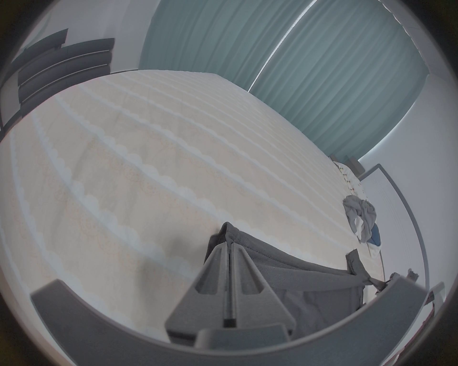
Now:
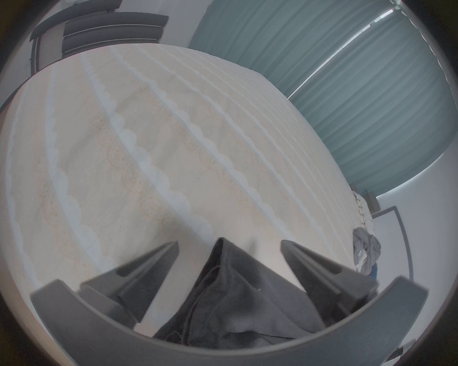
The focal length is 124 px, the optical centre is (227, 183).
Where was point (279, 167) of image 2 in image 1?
[247, 174]
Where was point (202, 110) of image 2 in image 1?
[153, 144]
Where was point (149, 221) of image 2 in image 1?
[134, 274]
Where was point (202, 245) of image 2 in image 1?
[185, 280]
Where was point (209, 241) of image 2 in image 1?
[190, 275]
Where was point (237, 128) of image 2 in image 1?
[193, 150]
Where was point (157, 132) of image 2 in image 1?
[115, 187]
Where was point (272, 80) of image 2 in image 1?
[228, 77]
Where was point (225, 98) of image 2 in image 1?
[177, 119]
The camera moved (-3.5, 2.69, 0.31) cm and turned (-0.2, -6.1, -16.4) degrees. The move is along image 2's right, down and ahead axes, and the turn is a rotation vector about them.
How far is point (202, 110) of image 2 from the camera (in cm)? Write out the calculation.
In image 1: (153, 144)
Lens distortion: too large to triangulate
Estimated depth ≈ 17.8 cm
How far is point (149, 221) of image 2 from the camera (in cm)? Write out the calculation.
In image 1: (134, 274)
Lens distortion: too large to triangulate
Estimated depth ≈ 8.6 cm
